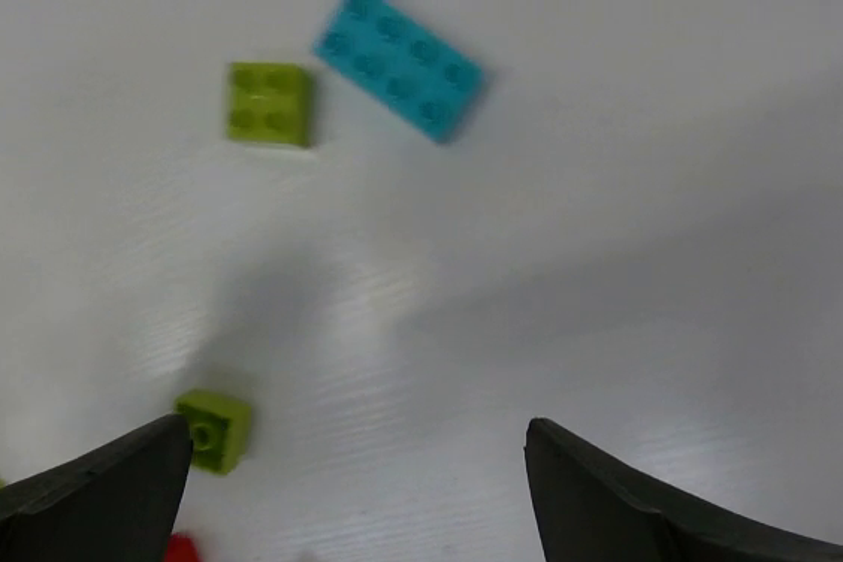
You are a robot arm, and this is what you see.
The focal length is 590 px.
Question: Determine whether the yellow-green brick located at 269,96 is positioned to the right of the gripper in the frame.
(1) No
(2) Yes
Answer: 1

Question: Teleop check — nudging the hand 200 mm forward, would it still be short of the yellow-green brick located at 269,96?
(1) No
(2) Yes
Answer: 1

